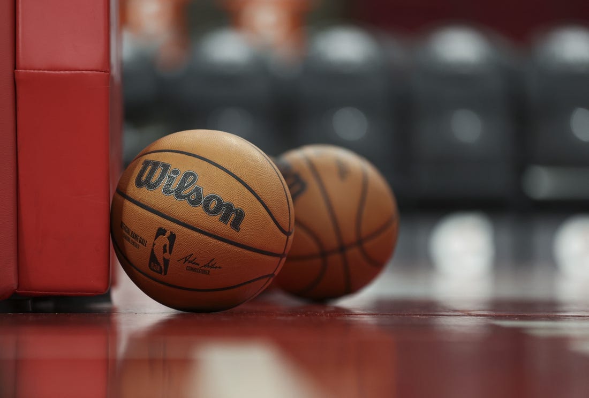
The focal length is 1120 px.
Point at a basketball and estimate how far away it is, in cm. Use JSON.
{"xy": [201, 220], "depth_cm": 144.9}
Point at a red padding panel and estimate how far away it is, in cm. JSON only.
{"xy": [63, 181], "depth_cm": 150.4}
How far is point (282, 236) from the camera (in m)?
1.513
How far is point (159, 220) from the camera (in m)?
1.454
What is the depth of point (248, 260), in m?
1.473
